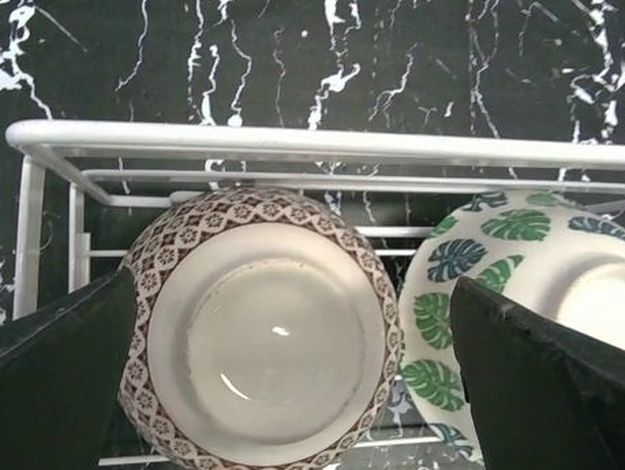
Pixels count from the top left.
[request] With the camera held level facing south, which way from centre lies the green-leaf bowl at <526, 286>, west or east?
[reply] west
[request] Suppose a robot drags the green-leaf bowl at <526, 286> a little to the left. Relative to the image, is that away from the centre or toward the centre?
[reply] toward the centre
